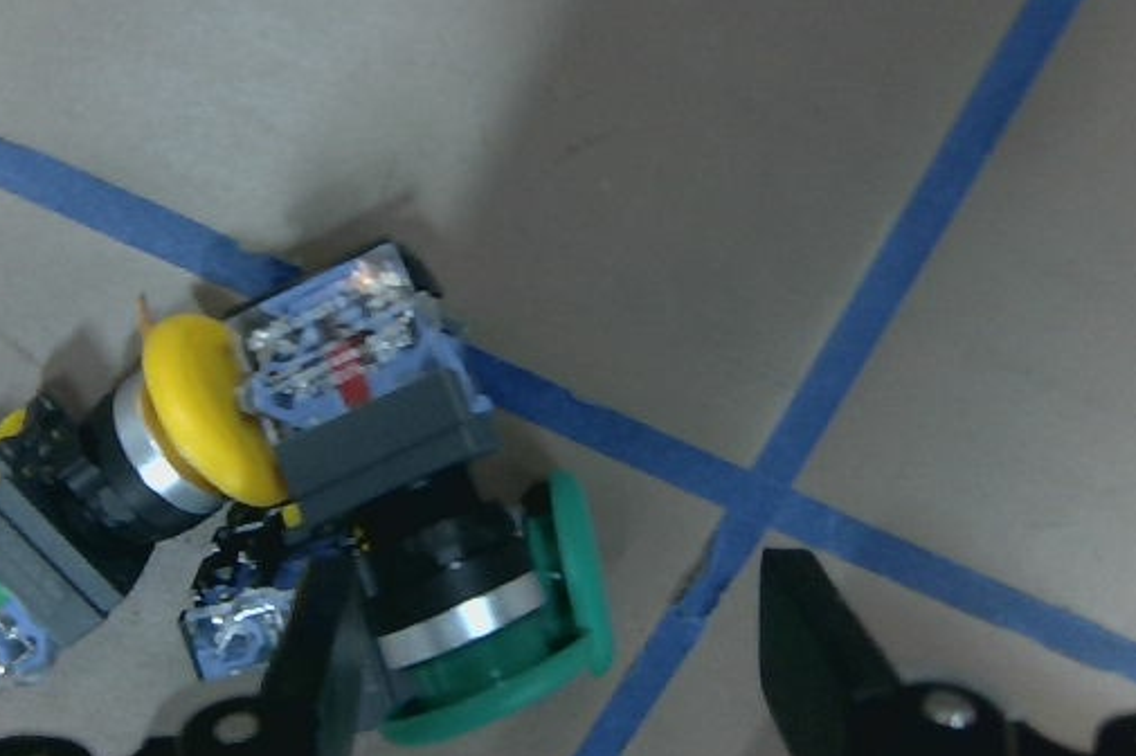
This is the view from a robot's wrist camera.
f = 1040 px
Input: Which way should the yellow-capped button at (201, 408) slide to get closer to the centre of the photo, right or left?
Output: right
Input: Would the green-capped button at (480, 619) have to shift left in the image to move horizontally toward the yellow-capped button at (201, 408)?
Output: yes
